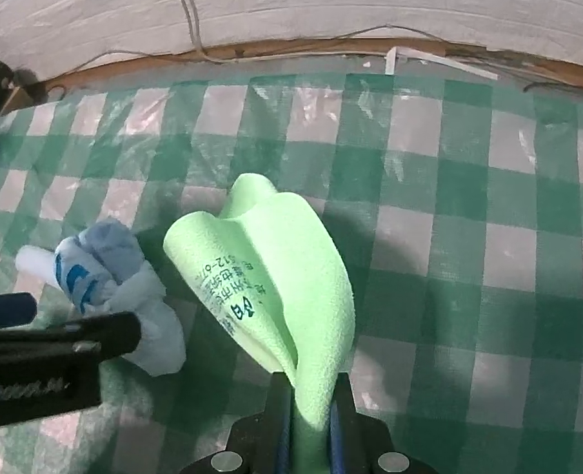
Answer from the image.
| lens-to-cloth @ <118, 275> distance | 19 cm |
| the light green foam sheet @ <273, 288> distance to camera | 13 cm |
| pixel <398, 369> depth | 18 cm |
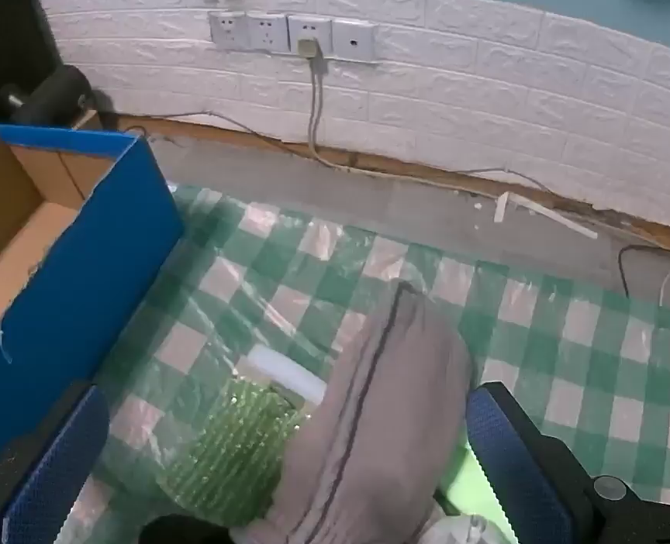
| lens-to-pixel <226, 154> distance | 108 cm |
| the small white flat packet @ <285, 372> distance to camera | 35 cm |
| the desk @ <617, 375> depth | 35 cm |
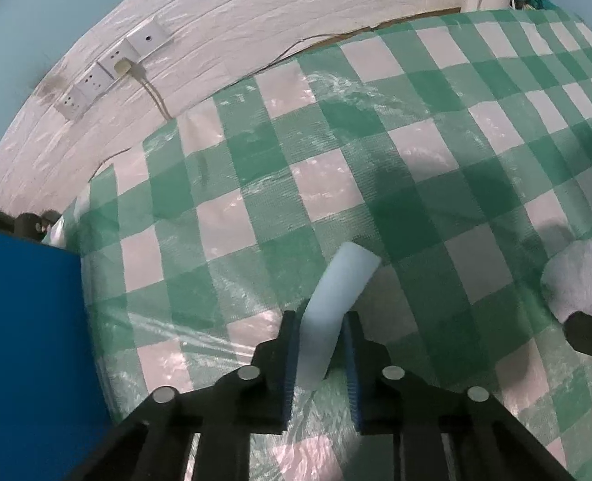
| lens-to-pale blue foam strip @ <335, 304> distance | 12 cm |
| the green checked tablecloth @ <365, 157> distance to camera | 15 cm |
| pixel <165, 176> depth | 16 cm |
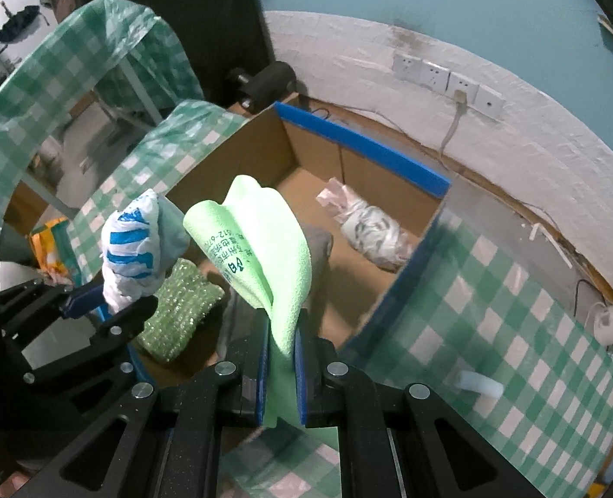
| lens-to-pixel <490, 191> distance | 74 cm |
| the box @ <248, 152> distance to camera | 31 cm |
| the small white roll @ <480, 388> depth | 23 cm |
